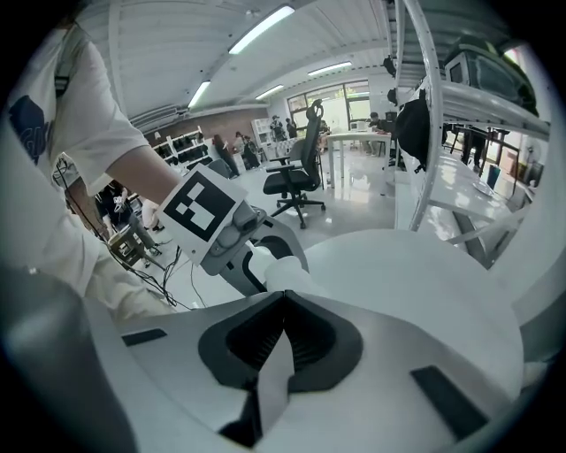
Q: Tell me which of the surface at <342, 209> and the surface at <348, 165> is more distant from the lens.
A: surface at <348, 165>
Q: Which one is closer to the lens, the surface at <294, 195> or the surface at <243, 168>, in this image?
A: surface at <294, 195>
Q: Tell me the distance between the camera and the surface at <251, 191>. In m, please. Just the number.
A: 2.62
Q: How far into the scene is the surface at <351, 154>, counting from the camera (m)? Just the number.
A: 3.27
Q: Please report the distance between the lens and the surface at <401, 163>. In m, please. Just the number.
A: 1.94
